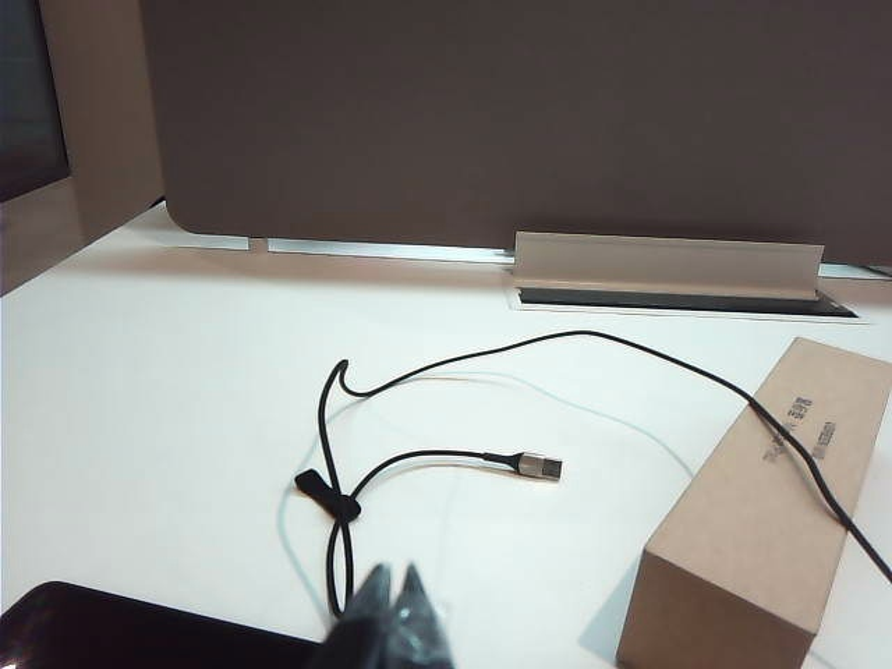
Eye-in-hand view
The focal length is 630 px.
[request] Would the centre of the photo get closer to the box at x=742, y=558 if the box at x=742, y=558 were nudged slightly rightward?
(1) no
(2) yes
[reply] 1
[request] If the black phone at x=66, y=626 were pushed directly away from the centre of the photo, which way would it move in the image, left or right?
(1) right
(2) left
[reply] 2
